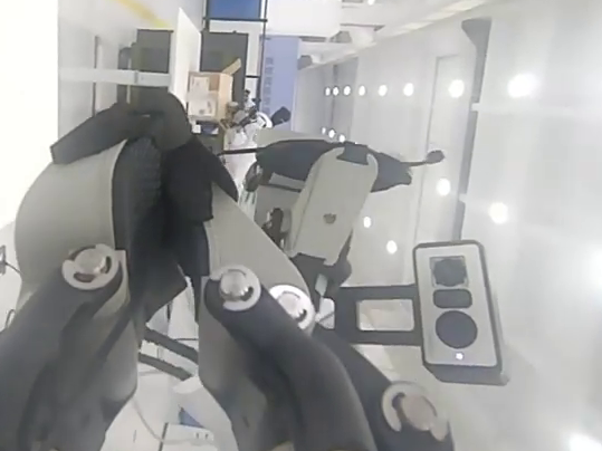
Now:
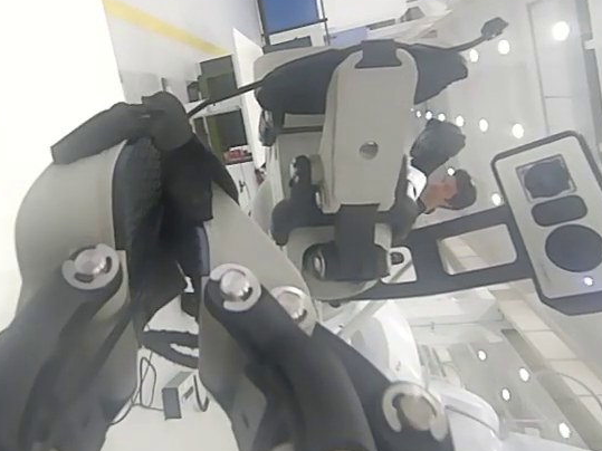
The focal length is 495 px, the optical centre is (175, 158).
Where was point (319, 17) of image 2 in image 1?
[261, 16]
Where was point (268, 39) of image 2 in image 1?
[208, 24]
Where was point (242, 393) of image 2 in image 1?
on the gripper
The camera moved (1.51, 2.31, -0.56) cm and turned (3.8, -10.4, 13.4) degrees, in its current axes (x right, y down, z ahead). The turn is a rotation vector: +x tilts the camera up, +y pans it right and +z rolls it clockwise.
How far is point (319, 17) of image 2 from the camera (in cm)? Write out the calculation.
Match in image 1: (261, 16)
Lens distortion: small
With the camera's turn undone = (261, 16) rotated by (-3.8, 10.4, -13.4) degrees = (321, 18)
Parallax in x = 321 - 319 = 2 px, too small to triangulate
Estimated depth ≈ 603.0 cm
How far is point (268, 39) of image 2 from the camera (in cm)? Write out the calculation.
Match in image 1: (208, 24)
Lens distortion: small
With the camera's turn undone = (208, 24) rotated by (-3.8, 10.4, -13.4) degrees = (269, 41)
Parallax in y = 41 - 39 = 2 px, too small to triangulate
Estimated depth ≈ 616.5 cm
